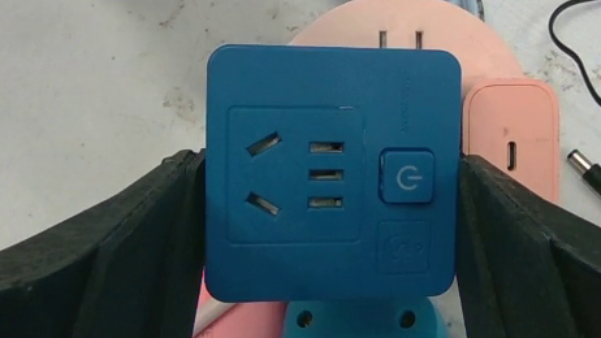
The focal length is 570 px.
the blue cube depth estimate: 12.4 cm
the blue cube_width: 5.6 cm
